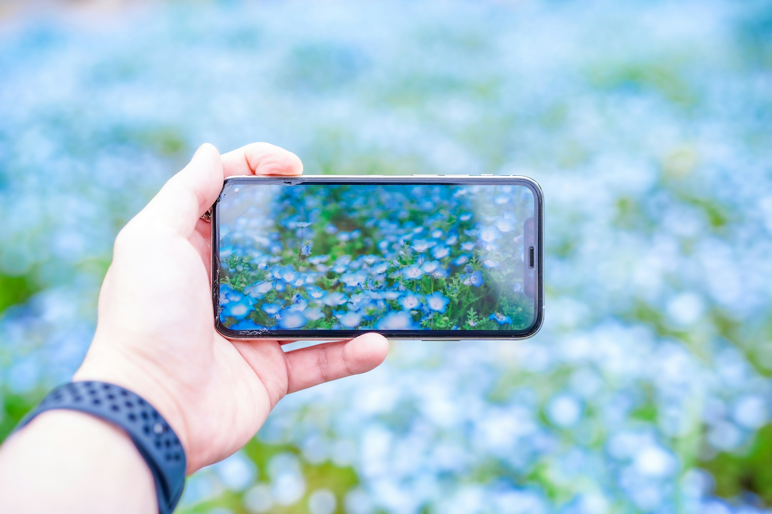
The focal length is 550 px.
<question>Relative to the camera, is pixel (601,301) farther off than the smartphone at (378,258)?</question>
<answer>yes</answer>
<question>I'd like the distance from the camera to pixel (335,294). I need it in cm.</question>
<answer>24.1 centimetres</answer>
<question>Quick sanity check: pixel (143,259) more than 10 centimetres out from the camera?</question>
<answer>yes</answer>
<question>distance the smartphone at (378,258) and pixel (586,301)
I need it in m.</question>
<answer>0.161 metres</answer>
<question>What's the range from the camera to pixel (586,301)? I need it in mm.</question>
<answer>339 millimetres</answer>
